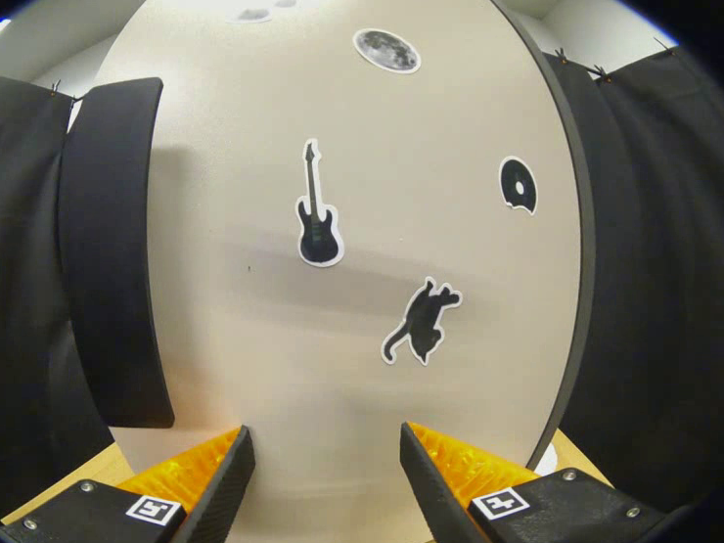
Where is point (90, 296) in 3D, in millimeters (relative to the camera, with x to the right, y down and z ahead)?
(-108, 10, 87)

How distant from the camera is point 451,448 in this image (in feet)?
0.38

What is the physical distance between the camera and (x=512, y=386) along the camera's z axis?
0.20 meters

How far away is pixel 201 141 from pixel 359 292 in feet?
0.37

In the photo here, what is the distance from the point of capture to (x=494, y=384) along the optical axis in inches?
7.60

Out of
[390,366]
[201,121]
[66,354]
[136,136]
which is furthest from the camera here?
[66,354]

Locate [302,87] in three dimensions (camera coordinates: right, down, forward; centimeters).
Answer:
(-2.6, -10.8, 13.0)

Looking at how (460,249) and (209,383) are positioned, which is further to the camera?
(460,249)

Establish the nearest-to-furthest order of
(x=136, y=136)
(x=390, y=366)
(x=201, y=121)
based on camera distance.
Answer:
(x=136, y=136) → (x=201, y=121) → (x=390, y=366)

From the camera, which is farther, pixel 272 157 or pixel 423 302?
pixel 423 302

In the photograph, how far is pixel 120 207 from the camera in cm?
9.0

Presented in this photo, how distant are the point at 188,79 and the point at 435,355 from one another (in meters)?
0.22

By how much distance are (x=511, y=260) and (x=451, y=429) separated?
13.6cm

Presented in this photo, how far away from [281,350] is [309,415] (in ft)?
0.15

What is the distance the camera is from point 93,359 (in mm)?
88

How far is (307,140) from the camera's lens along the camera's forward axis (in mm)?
134

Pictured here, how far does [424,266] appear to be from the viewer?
0.16m

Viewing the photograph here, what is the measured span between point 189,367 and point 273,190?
103 millimetres

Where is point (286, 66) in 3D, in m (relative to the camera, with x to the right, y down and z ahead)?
(-0.035, -0.125, 0.126)

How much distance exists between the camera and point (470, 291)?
6.84 inches

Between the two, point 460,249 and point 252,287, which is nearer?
point 252,287

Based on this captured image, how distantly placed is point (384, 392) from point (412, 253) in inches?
3.46

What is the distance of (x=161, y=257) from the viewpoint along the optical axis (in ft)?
0.38
